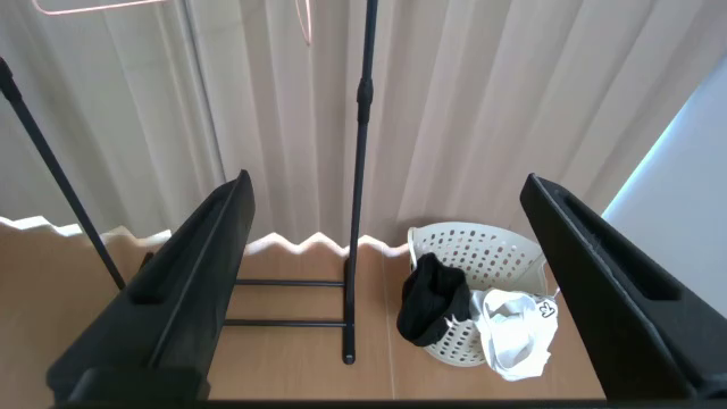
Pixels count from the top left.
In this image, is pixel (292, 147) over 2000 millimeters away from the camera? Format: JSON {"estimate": false}
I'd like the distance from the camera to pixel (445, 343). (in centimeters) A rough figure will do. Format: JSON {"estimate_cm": 111}
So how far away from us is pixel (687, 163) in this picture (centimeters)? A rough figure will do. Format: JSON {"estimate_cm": 110}
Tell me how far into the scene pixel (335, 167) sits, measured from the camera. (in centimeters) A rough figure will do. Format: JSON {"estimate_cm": 125}
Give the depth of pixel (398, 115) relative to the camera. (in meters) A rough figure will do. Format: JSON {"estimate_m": 1.15}
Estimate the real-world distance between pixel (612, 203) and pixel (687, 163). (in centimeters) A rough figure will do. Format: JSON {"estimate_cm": 31}
